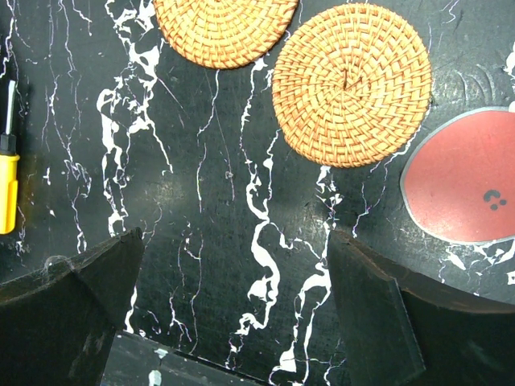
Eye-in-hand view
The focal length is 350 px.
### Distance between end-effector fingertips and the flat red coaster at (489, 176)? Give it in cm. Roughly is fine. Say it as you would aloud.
Sixteen centimetres

